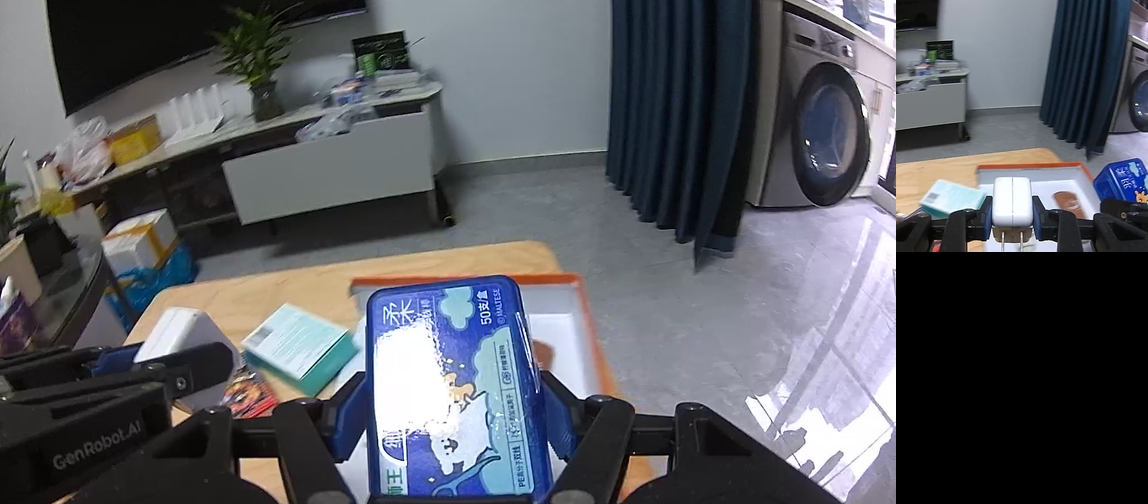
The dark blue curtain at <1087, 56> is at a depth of 1043 millimetres.
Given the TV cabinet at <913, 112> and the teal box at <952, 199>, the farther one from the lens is the TV cabinet.
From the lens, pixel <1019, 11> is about 1212 millimetres away.
